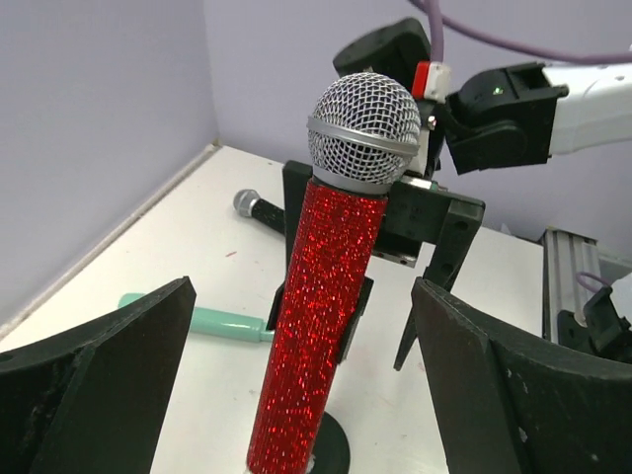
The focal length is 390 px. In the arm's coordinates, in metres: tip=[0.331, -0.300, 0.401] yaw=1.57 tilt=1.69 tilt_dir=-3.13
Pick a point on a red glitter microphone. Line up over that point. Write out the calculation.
Red glitter microphone: at (365, 123)
Where the gripper would land: (298, 388)
Gap right in the image ~ 0.023 m
Gap up in the image ~ 0.052 m
Image right, in the arm's axes = (cos(yaw), sin(yaw)) = (cos(1.57), sin(1.57)) = (0.001, 1.000)
Image up, in the arm's axes = (-sin(yaw), cos(yaw)) = (-1.000, 0.001)
Move = gap right * image right + gap up * image up = 0.023 * (0.001, 1.000) + 0.052 * (-1.000, 0.001) = (-0.052, 0.023) m
Target = tip + move = (0.331, -0.300) + (-0.052, 0.023) = (0.279, -0.277) m
Length of the move = sqrt((-0.052)**2 + 0.023**2) = 0.057 m
Already lined up (within 0.02 m)? 0.057 >= 0.02, so no
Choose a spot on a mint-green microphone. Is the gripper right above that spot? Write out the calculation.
Mint-green microphone: at (207, 321)
Where the gripper would land: (298, 388)
Gap right in the image ~ -0.130 m
Gap up in the image ~ 0.217 m
Image right, in the arm's axes = (cos(yaw), sin(yaw)) = (cos(1.57), sin(1.57)) = (0.001, 1.000)
Image up, in the arm's axes = (-sin(yaw), cos(yaw)) = (-1.000, 0.001)
Move = gap right * image right + gap up * image up = -0.130 * (0.001, 1.000) + 0.217 * (-1.000, 0.001) = (-0.217, -0.130) m
Target = tip + move = (0.331, -0.300) + (-0.217, -0.130) = (0.114, -0.430) m
Length of the move = sqrt((-0.217)**2 + (-0.130)**2) = 0.253 m
Lined up (within 0.02 m)? 0.253 >= 0.02, so no
